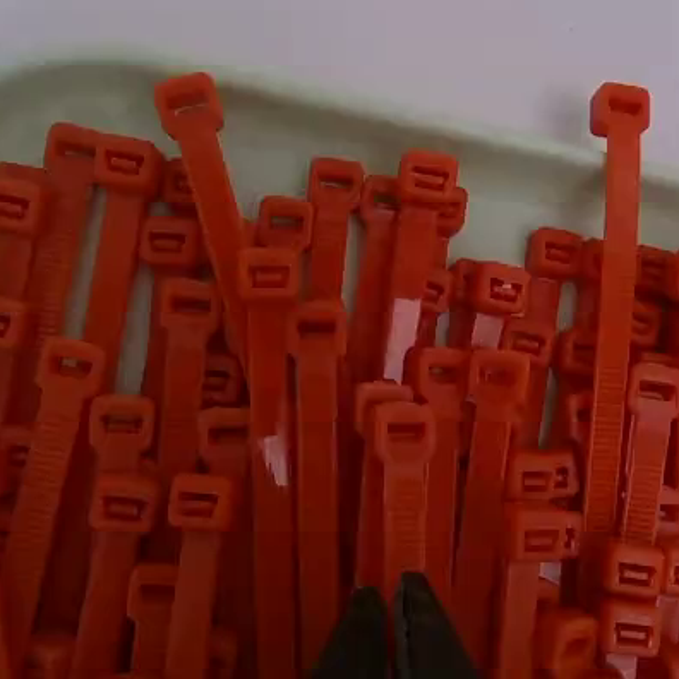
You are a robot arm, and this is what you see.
* **side shift to align with the pale green tray at 510,162:** 0.021 metres right.
* **the pale green tray at 510,162 ahead of fingertips along the approach axis:** 0.053 metres.
